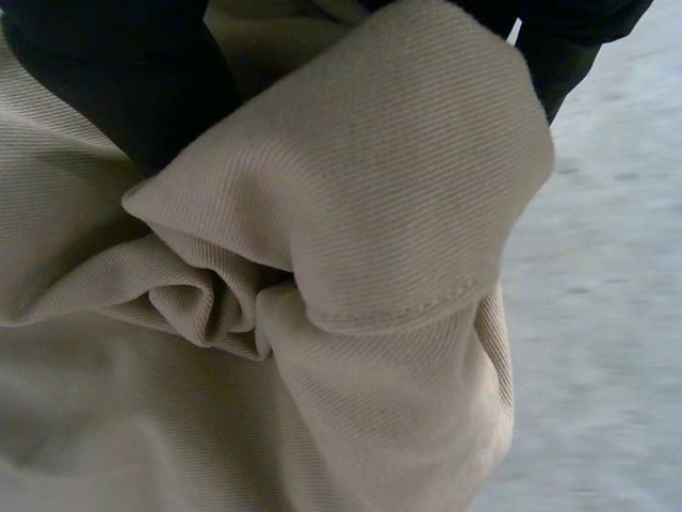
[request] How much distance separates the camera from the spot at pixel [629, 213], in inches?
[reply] I'd say 18.7 in.
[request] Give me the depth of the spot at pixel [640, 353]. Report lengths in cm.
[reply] 42.9 cm from the camera.
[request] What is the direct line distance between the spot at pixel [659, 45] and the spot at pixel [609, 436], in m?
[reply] 0.487 m or so.
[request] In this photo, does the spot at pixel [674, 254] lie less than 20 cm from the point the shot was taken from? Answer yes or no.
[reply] No
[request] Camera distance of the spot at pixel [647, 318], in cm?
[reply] I'd estimate 43.8 cm.
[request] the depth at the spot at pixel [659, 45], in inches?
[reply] 21.0 in.
